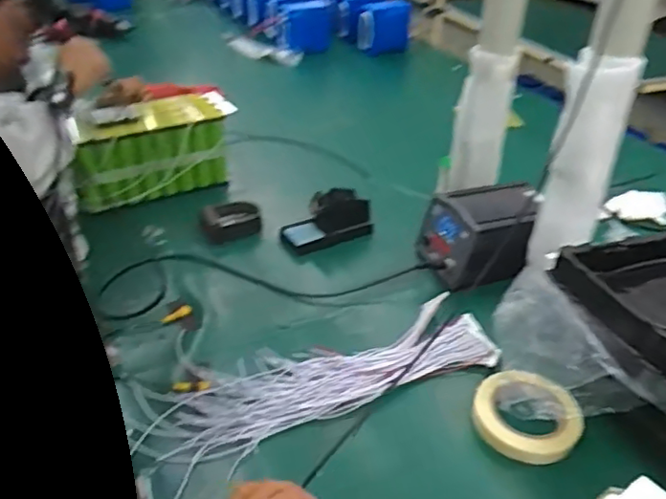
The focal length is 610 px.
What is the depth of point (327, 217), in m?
1.01
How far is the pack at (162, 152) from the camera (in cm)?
114.4
